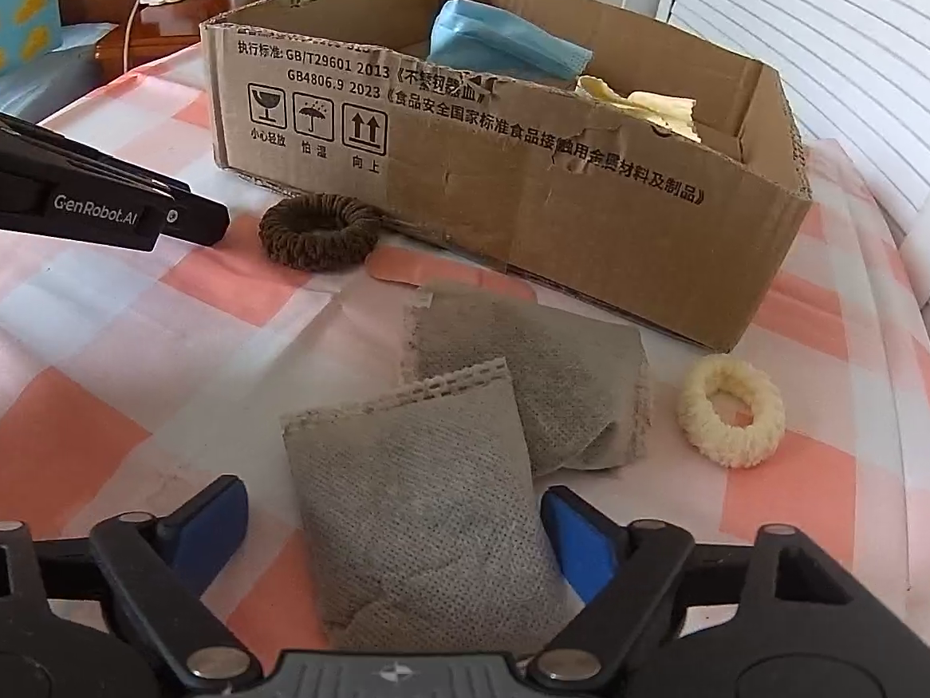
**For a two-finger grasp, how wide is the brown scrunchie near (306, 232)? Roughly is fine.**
The brown scrunchie near (306, 232) is roughly 2 inches across.

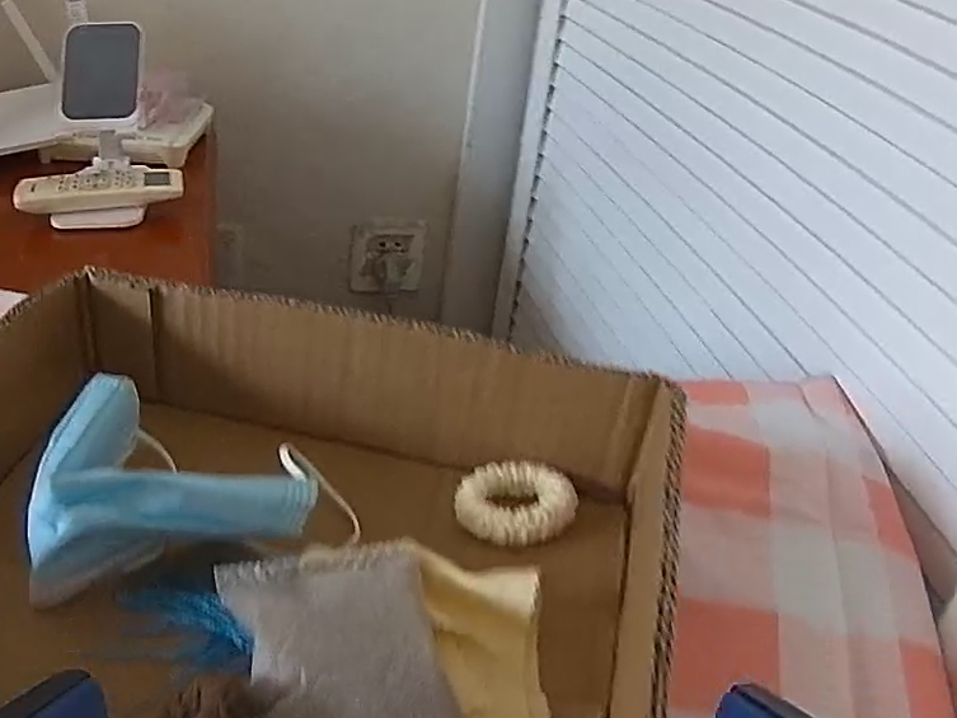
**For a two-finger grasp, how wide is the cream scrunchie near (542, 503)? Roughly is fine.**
The cream scrunchie near (542, 503) is roughly 2 inches across.

